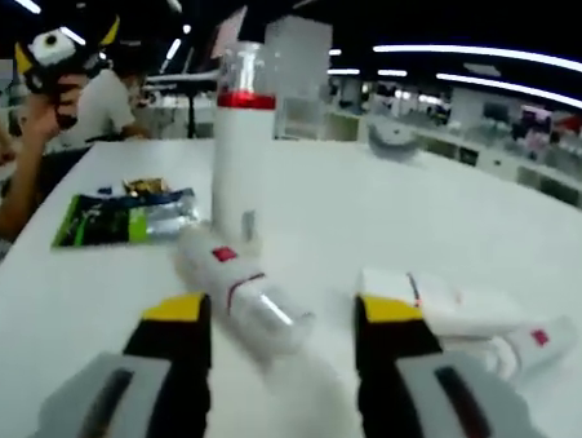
The picture puts pixel (328, 380) at a depth of 0.128 metres.
The scene depth at pixel (269, 246) is 0.245 metres.
The 3D distance between pixel (328, 380) and pixel (349, 346) comes to 0.028 metres.
Measured from the camera, pixel (283, 185) is 0.409 metres away.
Of pixel (180, 132) and pixel (207, 158), the one in front from the camera's view is pixel (207, 158).
Straight-line distance, pixel (283, 185) to pixel (180, 132): 1.713 metres.
